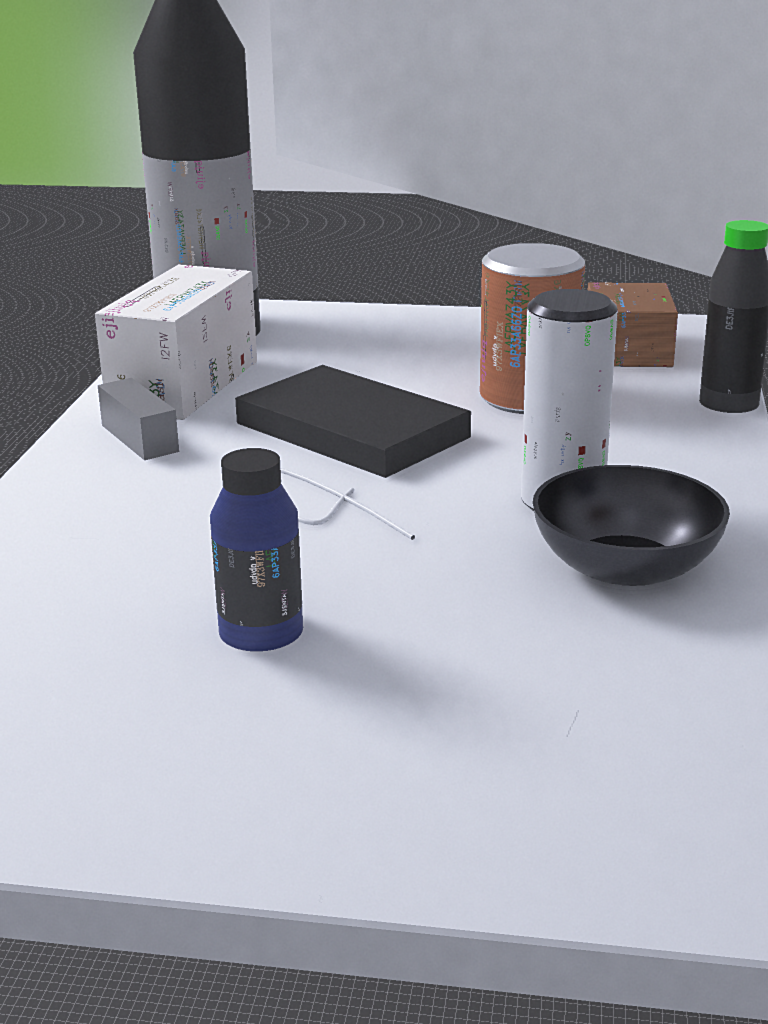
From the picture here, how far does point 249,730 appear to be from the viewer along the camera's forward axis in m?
0.653

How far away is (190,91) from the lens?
1.054 m

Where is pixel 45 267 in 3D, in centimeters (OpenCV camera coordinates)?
(-112.6, -81.3, 454.5)

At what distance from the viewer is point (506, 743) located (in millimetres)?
641

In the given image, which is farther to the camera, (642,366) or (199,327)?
(642,366)

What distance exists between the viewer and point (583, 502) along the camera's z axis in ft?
2.702

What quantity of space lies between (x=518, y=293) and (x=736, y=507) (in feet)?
0.728

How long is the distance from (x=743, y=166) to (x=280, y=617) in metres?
3.765

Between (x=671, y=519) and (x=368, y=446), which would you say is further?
(x=368, y=446)

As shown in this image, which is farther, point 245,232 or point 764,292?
point 245,232

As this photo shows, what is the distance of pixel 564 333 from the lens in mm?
793

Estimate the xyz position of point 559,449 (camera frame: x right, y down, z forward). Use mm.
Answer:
(106, -38, 826)

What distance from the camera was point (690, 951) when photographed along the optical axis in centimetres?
52.0

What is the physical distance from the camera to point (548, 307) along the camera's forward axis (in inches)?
31.44

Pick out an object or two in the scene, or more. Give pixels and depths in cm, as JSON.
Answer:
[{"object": "block", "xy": [138, 418], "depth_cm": 92.8}, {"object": "bottle", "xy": [256, 554], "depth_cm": 69.1}]

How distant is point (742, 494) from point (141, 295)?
463mm

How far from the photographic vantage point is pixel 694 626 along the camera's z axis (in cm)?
73.3

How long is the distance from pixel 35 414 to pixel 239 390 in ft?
8.016
